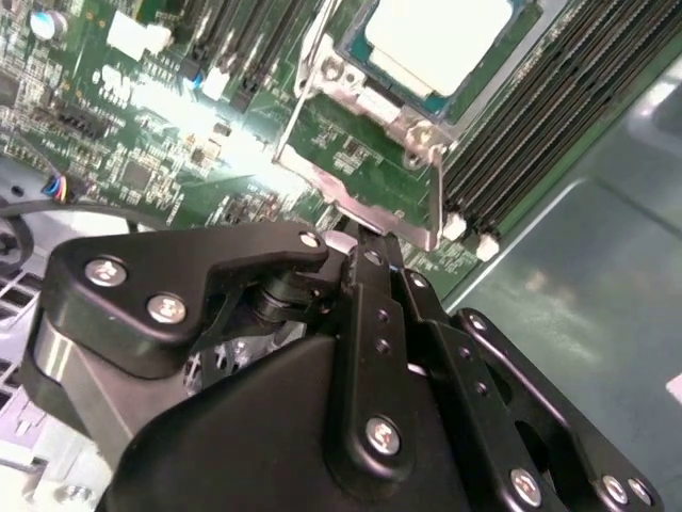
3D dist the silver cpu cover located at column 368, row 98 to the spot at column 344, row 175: 4 cm.
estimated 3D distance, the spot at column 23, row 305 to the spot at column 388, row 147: 19 cm.
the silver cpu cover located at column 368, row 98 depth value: 17 cm.
